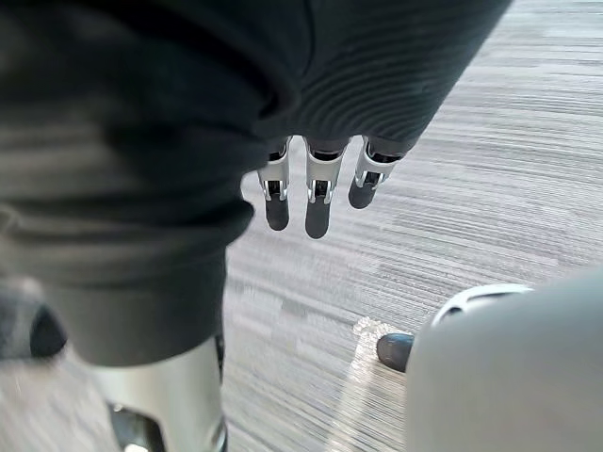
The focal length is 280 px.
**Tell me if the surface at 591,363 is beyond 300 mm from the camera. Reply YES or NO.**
NO

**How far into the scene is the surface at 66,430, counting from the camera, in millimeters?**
760 mm

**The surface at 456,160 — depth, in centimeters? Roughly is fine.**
58 cm

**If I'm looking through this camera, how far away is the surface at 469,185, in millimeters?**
552 mm

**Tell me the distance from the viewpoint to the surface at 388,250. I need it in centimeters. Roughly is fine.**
57 cm

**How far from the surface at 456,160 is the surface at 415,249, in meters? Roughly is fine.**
0.20 m

